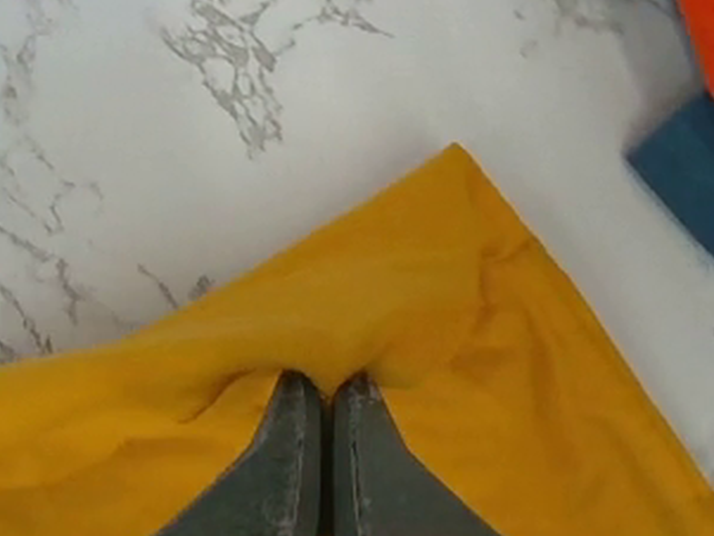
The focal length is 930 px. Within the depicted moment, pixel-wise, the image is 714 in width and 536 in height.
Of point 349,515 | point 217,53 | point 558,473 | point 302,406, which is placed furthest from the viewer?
point 217,53

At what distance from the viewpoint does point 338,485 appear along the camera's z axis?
0.332 feet

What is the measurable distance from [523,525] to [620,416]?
4.0cm

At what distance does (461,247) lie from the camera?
0.259 m

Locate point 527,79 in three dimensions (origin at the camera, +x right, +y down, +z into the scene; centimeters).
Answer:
(5.2, -5.7, 28.1)

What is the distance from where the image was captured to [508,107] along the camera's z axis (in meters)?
0.280

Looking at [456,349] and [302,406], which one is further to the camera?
[456,349]

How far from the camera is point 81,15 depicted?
0.276 meters

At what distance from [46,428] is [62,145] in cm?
8.4

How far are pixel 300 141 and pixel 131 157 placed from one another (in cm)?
4.9

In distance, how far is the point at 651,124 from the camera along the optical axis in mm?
281

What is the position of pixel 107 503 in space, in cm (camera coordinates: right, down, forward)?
(-6.6, 6.3, 24.5)

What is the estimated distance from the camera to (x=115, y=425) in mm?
240

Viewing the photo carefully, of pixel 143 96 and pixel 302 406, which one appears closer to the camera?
pixel 302 406

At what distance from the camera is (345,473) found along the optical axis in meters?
0.102

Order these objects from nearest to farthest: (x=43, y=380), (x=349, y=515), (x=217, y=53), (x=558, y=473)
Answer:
(x=349, y=515)
(x=43, y=380)
(x=558, y=473)
(x=217, y=53)

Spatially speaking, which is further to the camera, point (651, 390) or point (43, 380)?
point (651, 390)

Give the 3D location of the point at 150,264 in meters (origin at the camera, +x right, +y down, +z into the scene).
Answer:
(-0.059, -0.001, 0.265)

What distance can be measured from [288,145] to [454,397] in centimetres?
8.7

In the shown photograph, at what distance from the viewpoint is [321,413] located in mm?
125

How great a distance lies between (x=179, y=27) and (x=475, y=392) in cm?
13.9

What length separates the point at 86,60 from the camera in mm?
274

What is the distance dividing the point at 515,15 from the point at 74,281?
0.154 m
